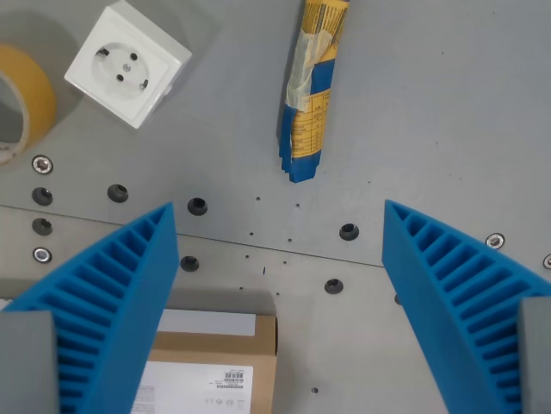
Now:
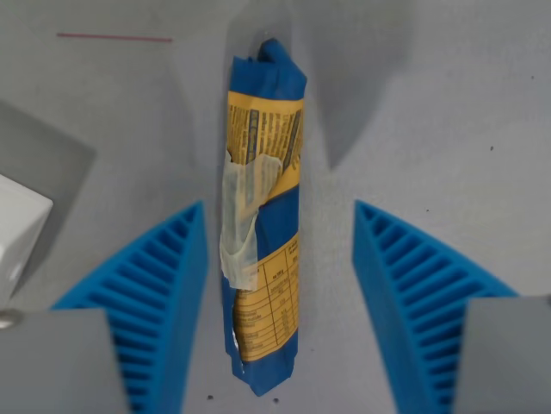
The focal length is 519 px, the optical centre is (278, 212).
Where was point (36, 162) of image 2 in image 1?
[188, 28]
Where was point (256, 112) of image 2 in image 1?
[325, 5]
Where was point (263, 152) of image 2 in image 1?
[324, 28]
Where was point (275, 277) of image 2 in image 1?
[316, 108]
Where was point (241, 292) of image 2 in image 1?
[298, 112]
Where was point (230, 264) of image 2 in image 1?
[294, 94]
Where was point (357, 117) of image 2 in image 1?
[372, 24]
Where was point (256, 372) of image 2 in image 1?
[297, 165]
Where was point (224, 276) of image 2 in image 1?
[287, 106]
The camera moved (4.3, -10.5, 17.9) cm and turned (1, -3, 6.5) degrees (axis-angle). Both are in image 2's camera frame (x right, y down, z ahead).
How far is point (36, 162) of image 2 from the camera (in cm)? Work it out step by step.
Match in image 1: (188, 28)
Lens distortion: small
Without the rotation = (188, 28) rotated by (-1, 3, -6.5) degrees = (197, 49)
Shift in x = 197 - 36 = 161 px
Pixels from centre = 197 - 278 = -81 px
Depth = (focal length * move right - pixels from centre * move ahead) / shift = (519 * 4.3 - (-81) * 17.9) / 161 = (2231.7 - (-1449.9)) / 161 = 3681.6 / 161 = 22.9 cm
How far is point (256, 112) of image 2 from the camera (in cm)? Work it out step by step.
Match in image 1: (325, 5)
Lens distortion: small
Without the rotation = (325, 5) rotated by (-1, 3, -6.5) degrees = (329, 9)
Shift in y = 9 - 112 = -103 px
Pixels from centre = 9 - 212 = -203 px
Depth = (focal length * move down - pixels from centre * move ahead) / shift = (519 * (-10.5) - (-203) * 17.9) / (-103) = (-5449.5 - (-3633.7)) / (-103) = -1815.8 / (-103) = 17.6 cm
